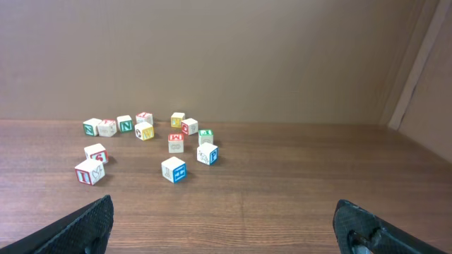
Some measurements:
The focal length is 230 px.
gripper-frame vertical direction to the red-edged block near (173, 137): down
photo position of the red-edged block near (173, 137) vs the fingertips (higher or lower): higher
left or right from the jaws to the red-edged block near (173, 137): left
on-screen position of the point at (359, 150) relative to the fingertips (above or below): above
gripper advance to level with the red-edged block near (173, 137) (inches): 14.1
